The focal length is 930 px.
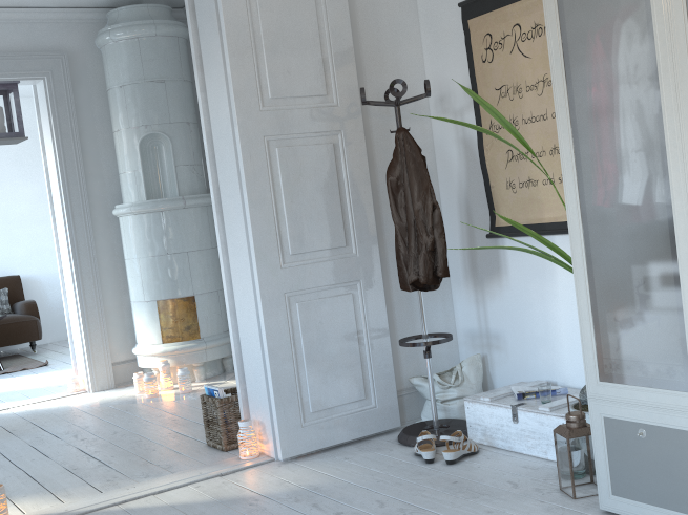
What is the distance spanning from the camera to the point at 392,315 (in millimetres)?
4657

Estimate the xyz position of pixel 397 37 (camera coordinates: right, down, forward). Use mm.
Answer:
(271, -1113, 4707)

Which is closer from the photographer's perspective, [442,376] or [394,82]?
[394,82]

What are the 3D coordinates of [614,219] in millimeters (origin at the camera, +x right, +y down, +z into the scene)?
(1581, -220, 5434)

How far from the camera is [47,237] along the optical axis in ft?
35.0

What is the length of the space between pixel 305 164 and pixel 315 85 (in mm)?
377

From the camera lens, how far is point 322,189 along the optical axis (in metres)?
4.36

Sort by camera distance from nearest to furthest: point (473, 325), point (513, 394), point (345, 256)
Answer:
point (513, 394) → point (345, 256) → point (473, 325)

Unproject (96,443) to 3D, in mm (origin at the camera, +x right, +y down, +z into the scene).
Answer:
(-1372, 1029, 5148)

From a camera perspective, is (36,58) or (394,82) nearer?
(394,82)

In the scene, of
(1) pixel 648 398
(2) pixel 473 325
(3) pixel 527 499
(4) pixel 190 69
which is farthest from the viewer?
(4) pixel 190 69

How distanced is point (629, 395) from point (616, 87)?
9.47ft

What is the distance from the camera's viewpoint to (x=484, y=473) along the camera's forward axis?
3710 millimetres

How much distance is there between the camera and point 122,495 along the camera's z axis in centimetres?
400

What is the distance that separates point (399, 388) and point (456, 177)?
110cm

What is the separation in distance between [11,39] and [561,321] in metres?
4.55

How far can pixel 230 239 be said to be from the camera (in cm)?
440

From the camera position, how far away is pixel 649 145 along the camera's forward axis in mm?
5136

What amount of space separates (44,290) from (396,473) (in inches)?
303

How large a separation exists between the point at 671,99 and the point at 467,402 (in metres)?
1.92

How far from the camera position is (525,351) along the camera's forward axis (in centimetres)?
443

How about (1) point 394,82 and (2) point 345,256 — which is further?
(2) point 345,256

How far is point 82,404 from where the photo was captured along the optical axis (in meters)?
6.42
